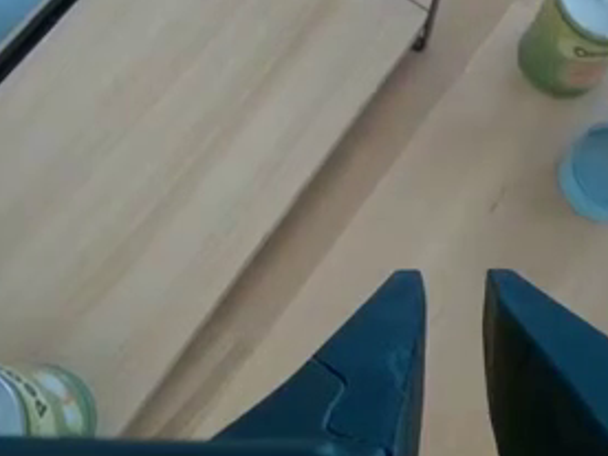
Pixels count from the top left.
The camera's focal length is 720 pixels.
Length of the straight line joining point (346, 377) and the shelf at pixel (179, 153)? 15.8 inches
Please tell me the depth of the shelf at pixel (179, 153) as seen from the camera. 18.1 inches
Estimate how far from the lens point (254, 426) is. 2.5 inches
Is point (578, 410) or point (329, 280) the nearer one? point (578, 410)
How far is point (606, 382) from where the picture was taken? 2.7 inches
